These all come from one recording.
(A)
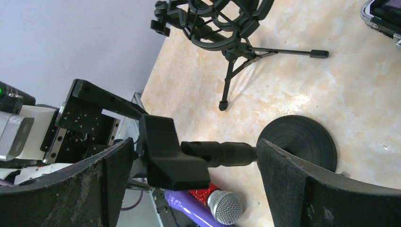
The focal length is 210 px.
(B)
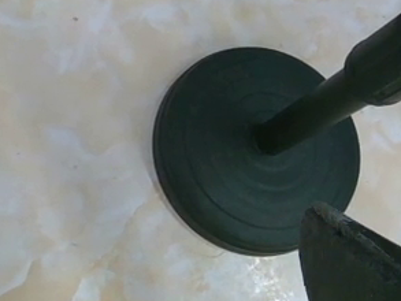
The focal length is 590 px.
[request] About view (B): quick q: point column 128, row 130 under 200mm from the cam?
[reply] No.
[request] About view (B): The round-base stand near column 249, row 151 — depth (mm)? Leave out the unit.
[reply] 302
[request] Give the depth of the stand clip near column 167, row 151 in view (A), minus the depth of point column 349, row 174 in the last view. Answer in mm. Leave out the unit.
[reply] -182
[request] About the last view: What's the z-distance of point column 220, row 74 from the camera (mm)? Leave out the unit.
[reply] 312
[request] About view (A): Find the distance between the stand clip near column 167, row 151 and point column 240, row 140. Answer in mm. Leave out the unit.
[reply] 243
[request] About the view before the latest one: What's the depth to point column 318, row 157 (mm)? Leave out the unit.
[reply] 250
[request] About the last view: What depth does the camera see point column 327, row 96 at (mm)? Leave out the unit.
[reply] 242
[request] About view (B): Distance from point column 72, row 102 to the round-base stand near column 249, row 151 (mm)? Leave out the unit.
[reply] 93
